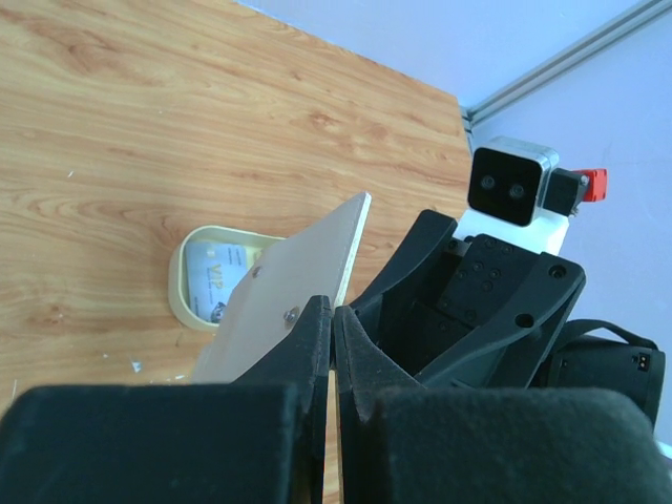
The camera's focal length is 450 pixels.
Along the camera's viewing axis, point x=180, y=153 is 507mm out.
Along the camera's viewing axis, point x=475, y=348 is 190mm out.
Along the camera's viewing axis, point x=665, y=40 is 713mm out.
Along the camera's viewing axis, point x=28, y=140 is 415mm out.
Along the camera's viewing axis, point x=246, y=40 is 615mm out.
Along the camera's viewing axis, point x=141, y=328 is 429mm out.
